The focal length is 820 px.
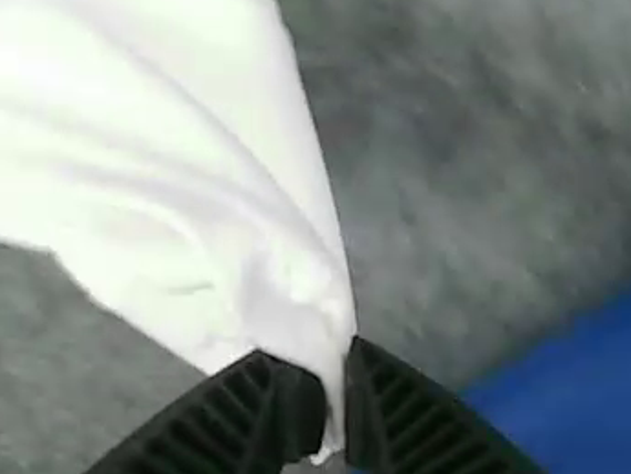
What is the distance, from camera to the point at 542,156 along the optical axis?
10.37 inches

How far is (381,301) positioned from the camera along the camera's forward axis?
0.892 ft

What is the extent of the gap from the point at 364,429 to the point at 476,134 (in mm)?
161

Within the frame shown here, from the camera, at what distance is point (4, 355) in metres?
0.265

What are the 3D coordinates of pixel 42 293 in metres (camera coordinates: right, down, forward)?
(-0.083, 0.017, 0.261)

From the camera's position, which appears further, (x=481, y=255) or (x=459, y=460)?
(x=481, y=255)

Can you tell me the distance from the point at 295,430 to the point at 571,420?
0.525 feet

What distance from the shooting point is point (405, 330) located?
275 mm

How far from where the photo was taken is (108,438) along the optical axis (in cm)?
27.5

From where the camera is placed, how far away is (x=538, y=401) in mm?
254

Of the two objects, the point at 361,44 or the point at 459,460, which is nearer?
the point at 459,460

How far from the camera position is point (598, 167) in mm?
266

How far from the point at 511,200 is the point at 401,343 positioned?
2.37 inches

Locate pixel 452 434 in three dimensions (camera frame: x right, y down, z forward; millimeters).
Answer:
(18, 26, 108)

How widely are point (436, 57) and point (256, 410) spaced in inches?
6.50

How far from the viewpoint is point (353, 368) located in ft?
0.417

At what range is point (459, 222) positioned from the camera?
0.875 feet

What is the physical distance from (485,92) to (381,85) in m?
0.034

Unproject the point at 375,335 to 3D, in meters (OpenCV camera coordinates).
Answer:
(0.020, 0.033, 0.275)

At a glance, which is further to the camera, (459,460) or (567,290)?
(567,290)

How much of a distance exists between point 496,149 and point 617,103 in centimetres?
4.3
